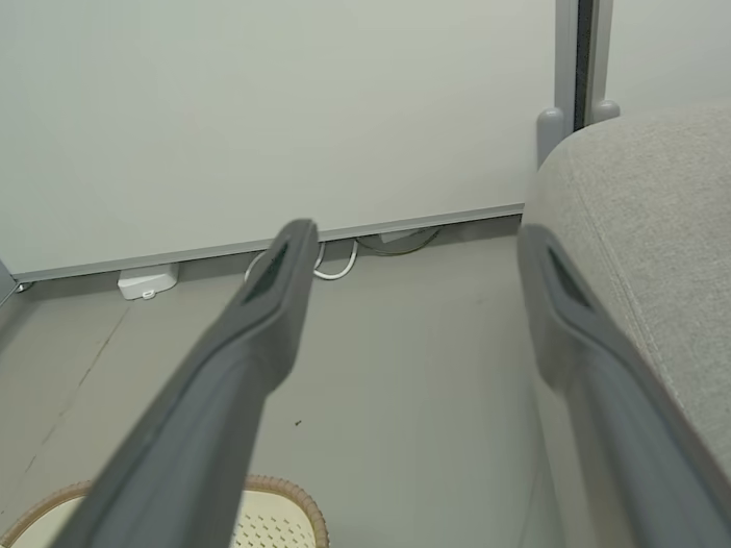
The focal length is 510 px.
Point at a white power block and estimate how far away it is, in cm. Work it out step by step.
Location: (145, 280)
Edge pixels: (119, 286), (177, 278)
Size in the image = sqrt((177 - 119)^2 + (286 - 278)^2) = 59 px
Actual size ≈ 9.8 cm
Depth = focal length * actual size / size in the image = 510 * 9.8 / 59 = 84.7 cm
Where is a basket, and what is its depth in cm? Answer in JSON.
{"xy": [279, 539], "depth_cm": 44.2}
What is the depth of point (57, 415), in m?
0.702
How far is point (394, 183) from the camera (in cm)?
80.0
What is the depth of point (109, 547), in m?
0.051
